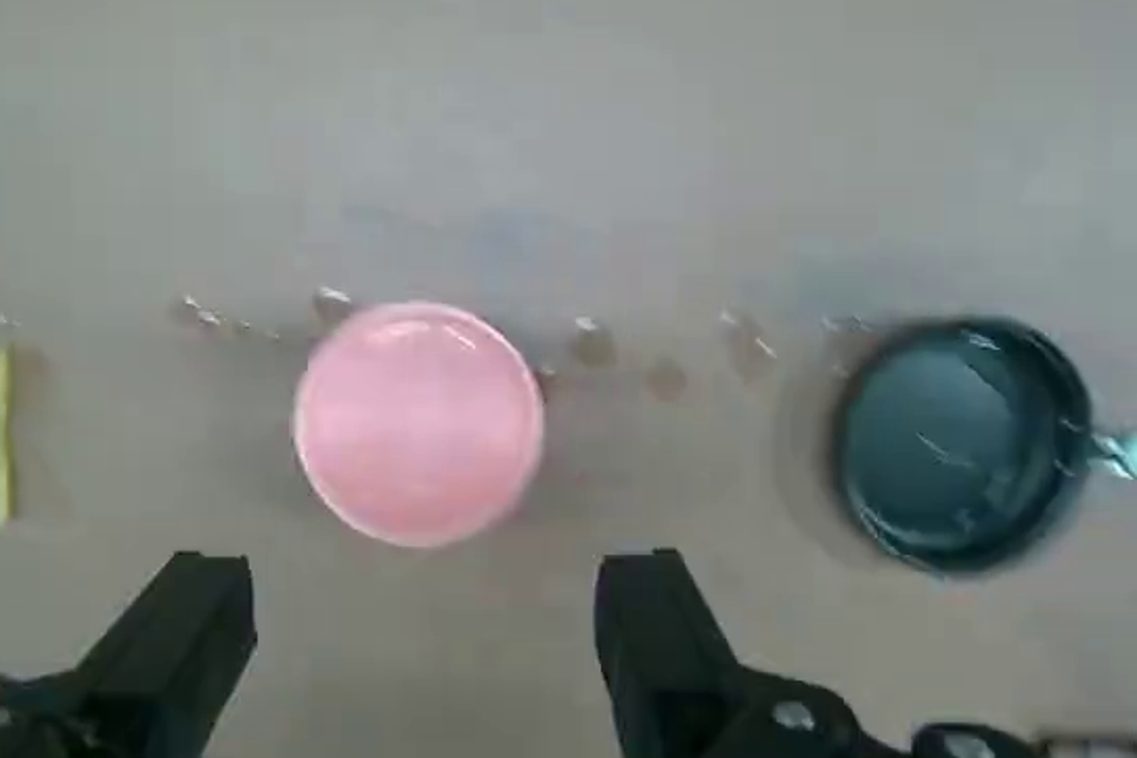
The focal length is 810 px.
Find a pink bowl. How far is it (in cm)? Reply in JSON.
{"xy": [417, 407], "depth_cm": 48.6}
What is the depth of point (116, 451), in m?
0.49
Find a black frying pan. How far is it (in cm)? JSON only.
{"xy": [966, 444], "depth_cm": 52.0}
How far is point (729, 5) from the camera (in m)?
0.49
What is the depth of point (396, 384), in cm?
48.3
